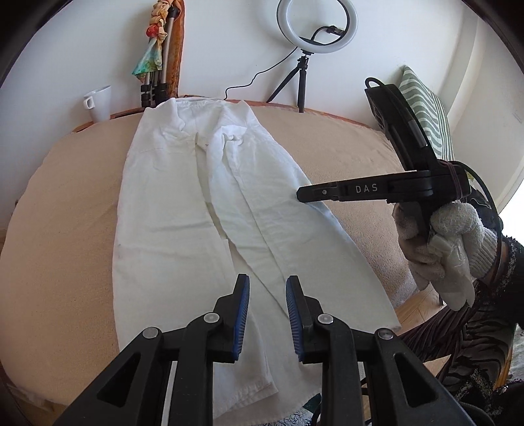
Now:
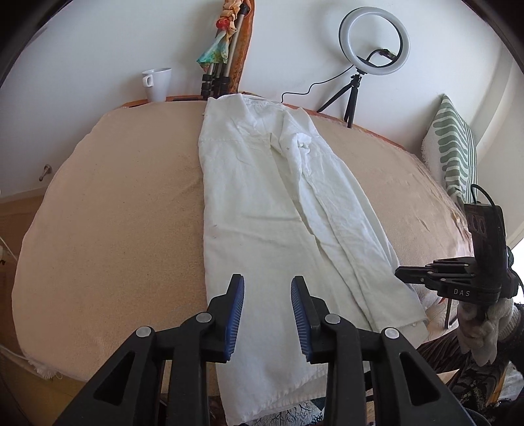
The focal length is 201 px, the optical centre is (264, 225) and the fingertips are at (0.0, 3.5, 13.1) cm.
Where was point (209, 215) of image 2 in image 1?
[117, 233]
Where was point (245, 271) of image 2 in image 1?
[144, 291]
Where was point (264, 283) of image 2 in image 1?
[161, 303]
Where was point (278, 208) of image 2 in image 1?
[186, 214]
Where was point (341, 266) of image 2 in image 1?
[264, 273]
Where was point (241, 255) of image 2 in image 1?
[140, 274]
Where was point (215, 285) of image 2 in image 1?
[119, 309]
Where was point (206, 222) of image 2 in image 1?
[115, 242]
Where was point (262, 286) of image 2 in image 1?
[159, 306]
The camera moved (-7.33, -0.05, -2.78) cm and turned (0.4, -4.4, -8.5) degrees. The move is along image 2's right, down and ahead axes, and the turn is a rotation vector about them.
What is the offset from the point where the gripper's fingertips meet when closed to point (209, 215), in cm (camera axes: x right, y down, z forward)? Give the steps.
In image 1: (117, 233)
Lens distortion: too large to triangulate
Depth by eye ≈ 19.1 cm
Right of the camera ≈ -5.4 cm
Down from the camera ≈ -1.0 cm
From the fingertips = (right, down, depth) - fingertips = (-5.4, -1.0, 19.1) - (0.0, 3.5, 13.1) = (-5.4, -4.5, 6.0) cm
Between the fingers? no
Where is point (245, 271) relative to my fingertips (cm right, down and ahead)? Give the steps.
In image 1: (144, 291)
Lens distortion: too large to triangulate
Depth by eye ≈ 16.3 cm
Right of the camera = (x - centre x) * depth / focal length = (245 - 264) * 16.3 / 201 = -1.5 cm
Down from the camera = (y - centre y) * depth / focal length = (271 - 225) * 16.3 / 201 = 3.7 cm
From the fingertips = (right, down, depth) - fingertips = (-1.5, 3.7, 16.3) - (0.0, 3.5, 13.1) = (-1.5, 0.2, 3.2) cm
Between the fingers? no
